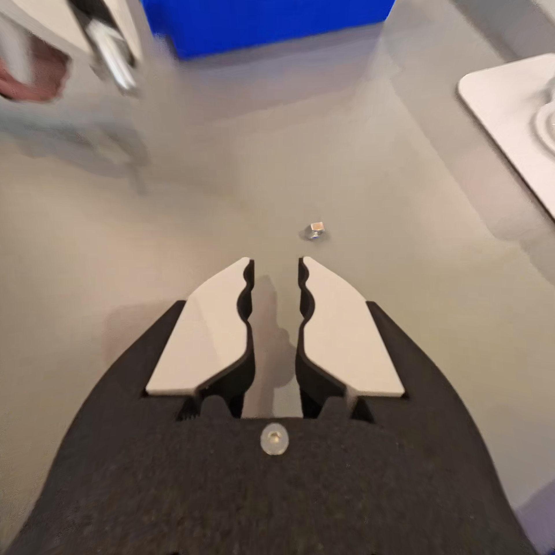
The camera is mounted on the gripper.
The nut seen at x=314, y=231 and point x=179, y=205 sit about 0.123 meters from each other.
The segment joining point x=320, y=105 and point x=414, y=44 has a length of 0.162 meters.
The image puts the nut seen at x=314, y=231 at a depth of 0.195 meters.
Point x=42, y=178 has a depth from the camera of 0.208 meters.
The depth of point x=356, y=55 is 0.276 meters.
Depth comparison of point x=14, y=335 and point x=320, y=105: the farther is point x=320, y=105.
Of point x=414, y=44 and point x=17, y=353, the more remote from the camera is point x=414, y=44.
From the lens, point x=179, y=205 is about 0.208 meters away.
